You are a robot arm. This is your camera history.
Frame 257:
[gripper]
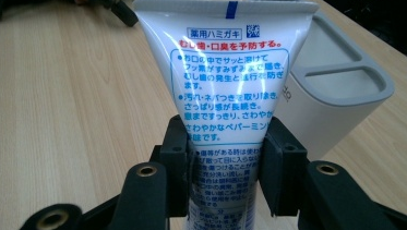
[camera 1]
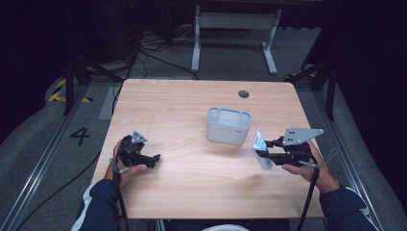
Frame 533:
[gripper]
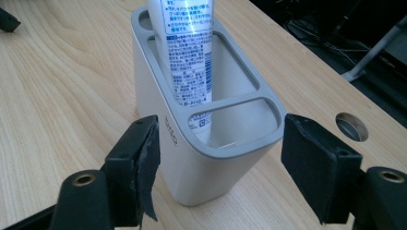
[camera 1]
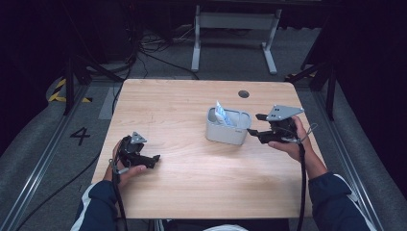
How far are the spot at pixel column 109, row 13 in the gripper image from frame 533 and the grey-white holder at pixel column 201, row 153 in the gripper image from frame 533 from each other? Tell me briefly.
Around 33.0 cm.
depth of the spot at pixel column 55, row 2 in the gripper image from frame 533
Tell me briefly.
35.7 cm or so.
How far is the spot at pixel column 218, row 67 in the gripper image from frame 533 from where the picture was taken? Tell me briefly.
22.4 cm from the camera.
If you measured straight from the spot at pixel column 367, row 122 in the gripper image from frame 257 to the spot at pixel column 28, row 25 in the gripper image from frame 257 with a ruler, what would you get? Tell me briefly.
Around 50.7 cm.
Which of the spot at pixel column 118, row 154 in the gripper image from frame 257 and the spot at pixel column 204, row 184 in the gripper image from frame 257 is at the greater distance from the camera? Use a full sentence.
I'd go with the spot at pixel column 118, row 154 in the gripper image from frame 257.
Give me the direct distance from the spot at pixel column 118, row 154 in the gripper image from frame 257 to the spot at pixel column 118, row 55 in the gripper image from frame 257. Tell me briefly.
Somewhere around 16.3 cm.
